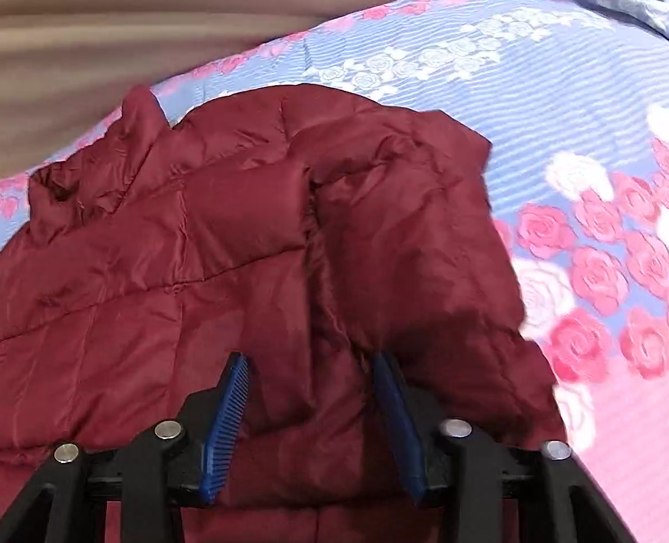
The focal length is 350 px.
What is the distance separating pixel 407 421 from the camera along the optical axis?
0.08m

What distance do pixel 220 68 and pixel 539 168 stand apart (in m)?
0.28

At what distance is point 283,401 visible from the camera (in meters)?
0.11

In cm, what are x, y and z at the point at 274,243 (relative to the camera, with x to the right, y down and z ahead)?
(-2.4, -1.1, 13.9)

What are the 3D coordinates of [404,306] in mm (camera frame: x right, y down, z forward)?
(23, 11, 113)

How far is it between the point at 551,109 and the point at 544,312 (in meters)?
0.12

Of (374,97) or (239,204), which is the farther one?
(374,97)

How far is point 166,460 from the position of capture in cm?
6.0

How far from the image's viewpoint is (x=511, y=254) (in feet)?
0.43

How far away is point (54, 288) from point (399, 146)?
20.4 cm

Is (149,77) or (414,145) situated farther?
(149,77)

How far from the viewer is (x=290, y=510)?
94 mm

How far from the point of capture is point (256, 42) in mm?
311

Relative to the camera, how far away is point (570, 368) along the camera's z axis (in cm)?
10.0

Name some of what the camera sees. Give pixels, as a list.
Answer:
- collar (141, 121)

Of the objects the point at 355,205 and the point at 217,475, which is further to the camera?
the point at 355,205

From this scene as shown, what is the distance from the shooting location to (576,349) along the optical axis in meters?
0.10
